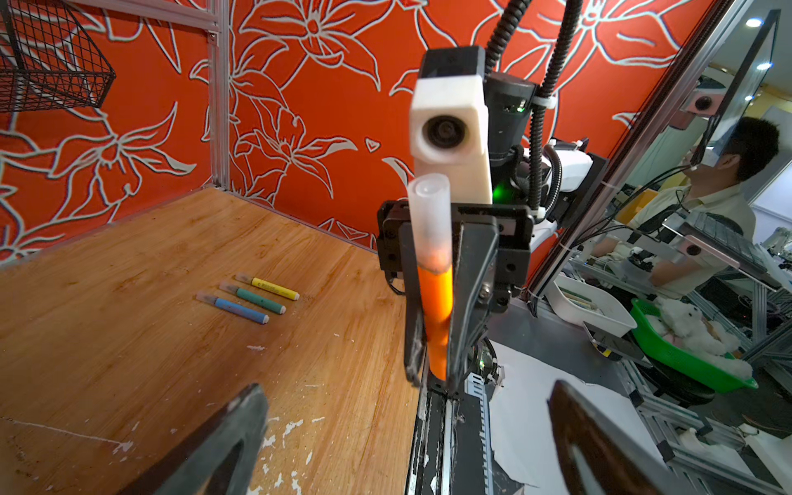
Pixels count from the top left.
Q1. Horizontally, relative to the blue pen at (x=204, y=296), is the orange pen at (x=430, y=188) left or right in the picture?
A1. right

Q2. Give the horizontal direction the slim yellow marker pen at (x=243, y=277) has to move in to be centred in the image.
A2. right

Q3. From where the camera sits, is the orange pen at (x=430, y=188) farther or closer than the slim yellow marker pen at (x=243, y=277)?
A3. closer

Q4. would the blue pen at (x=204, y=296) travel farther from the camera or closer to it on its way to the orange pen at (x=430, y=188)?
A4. closer

